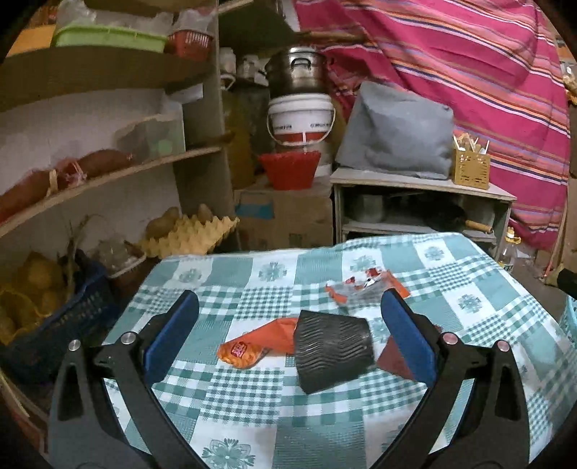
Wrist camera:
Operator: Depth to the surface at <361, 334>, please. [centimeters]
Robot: 18.5cm
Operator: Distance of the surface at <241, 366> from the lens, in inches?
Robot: 8.2in
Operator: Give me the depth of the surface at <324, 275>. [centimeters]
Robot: 36.6cm
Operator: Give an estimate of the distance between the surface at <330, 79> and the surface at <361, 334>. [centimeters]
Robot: 117.6cm
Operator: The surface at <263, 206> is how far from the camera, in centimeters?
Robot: 76.4cm
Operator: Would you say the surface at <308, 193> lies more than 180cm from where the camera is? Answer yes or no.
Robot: no
